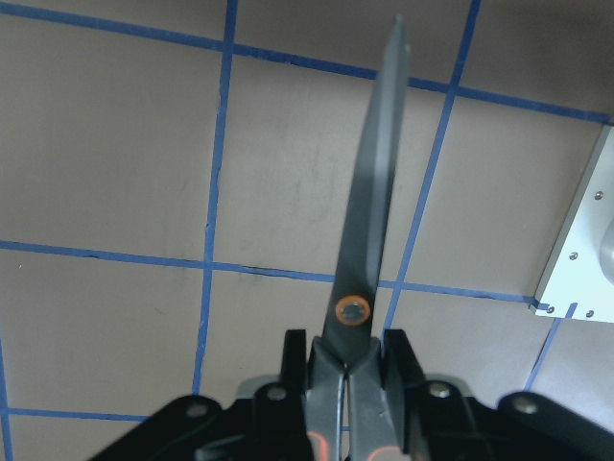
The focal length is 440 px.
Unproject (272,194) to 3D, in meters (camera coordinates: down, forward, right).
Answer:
(-0.039, 0.491, -0.042)

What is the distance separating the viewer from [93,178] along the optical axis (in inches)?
18.22

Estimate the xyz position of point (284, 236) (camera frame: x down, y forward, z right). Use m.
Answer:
(0.008, 0.510, -0.031)

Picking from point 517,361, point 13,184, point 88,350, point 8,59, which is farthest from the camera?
point 517,361

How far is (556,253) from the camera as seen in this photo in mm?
552

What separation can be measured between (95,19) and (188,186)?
0.583ft

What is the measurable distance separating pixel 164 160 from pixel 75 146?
0.088 m

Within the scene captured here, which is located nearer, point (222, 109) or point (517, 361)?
point (222, 109)

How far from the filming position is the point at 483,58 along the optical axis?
467mm

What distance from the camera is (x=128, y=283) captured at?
50.7cm

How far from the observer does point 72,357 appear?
0.532 m

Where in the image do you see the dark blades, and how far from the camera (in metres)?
[369, 221], 0.137 metres

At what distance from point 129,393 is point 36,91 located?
0.365 metres

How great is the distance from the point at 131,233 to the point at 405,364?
422 mm

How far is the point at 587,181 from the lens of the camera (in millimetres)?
519

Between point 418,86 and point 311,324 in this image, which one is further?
point 311,324

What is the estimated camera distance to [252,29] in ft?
1.418

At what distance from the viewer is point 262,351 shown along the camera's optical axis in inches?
21.95
